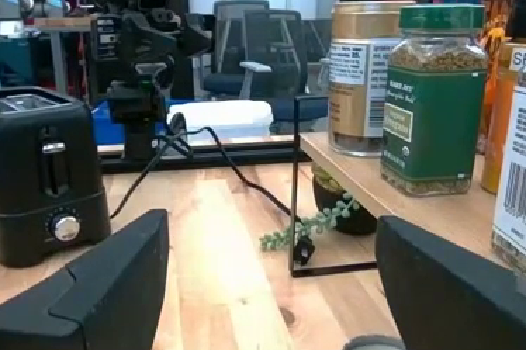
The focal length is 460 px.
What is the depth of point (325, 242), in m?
0.512
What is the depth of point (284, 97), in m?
3.000
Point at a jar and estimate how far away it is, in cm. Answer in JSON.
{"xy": [438, 58], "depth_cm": 24.2}
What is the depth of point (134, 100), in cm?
71.5
